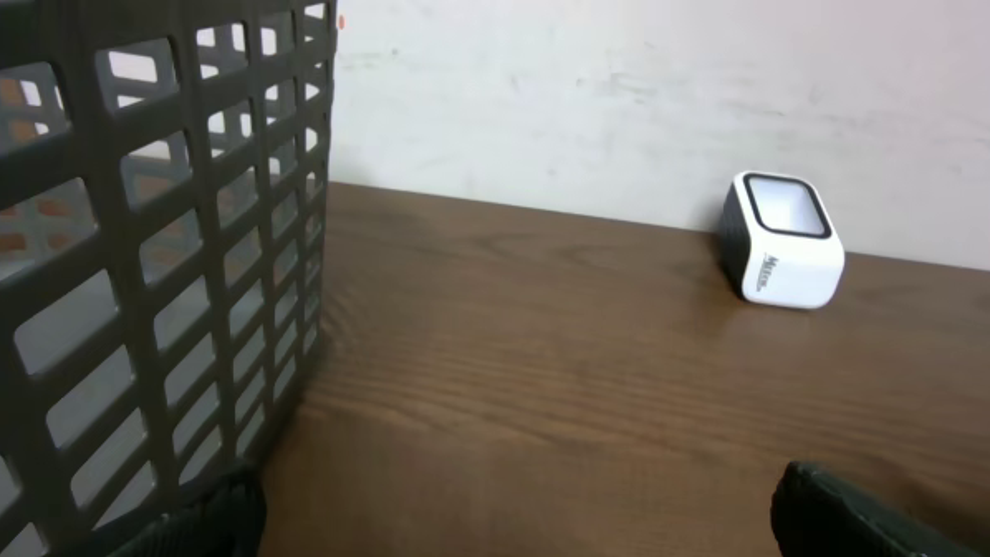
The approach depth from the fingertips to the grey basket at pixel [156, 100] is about 6.9 centimetres.
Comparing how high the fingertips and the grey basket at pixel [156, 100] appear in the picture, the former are lower.
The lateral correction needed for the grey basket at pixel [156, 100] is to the left.
